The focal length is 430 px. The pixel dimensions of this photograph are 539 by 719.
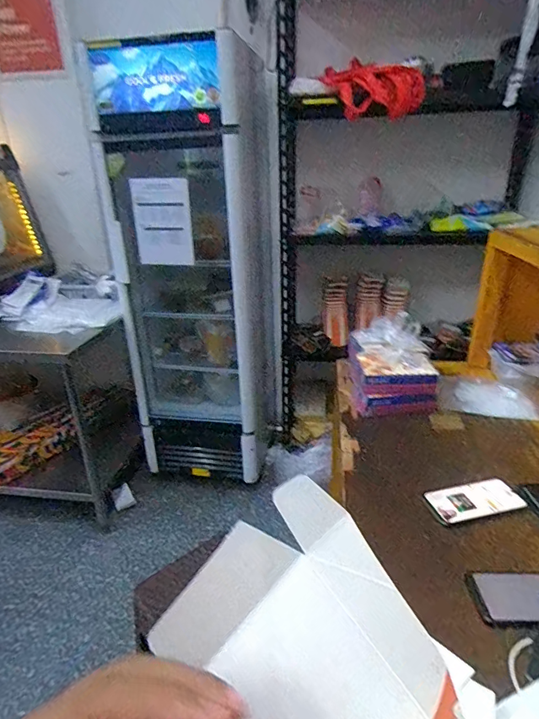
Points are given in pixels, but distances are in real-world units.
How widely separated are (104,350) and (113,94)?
2.828 feet

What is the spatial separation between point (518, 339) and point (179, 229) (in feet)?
3.71

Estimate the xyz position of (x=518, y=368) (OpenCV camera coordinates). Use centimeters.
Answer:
(64.1, 2.2, 111.1)

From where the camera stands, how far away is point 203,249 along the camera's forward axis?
1561mm

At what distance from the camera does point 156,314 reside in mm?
1717

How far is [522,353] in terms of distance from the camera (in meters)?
1.16

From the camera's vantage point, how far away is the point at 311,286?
6.059 ft

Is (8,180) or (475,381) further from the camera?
(8,180)

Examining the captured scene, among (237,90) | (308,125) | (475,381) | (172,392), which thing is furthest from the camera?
(172,392)

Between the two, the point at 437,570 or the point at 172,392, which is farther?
the point at 172,392

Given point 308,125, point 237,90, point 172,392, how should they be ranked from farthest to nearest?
point 172,392 → point 308,125 → point 237,90

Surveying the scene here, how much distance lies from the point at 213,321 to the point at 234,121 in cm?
72.1

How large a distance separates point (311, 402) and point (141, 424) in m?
0.76

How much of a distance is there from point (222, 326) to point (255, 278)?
0.24 m

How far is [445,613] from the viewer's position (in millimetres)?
592

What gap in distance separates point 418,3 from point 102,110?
109.8 cm

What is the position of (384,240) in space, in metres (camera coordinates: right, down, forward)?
(0.466, -0.481, 1.751)

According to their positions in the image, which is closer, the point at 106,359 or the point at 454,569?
the point at 454,569

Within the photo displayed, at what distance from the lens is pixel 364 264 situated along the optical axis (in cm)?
181.0

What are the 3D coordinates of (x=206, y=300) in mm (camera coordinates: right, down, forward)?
(-248, -233, 1695)

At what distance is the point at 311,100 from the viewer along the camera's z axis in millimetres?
1483

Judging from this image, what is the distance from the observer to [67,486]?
5.807ft

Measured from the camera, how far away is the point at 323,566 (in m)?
0.21
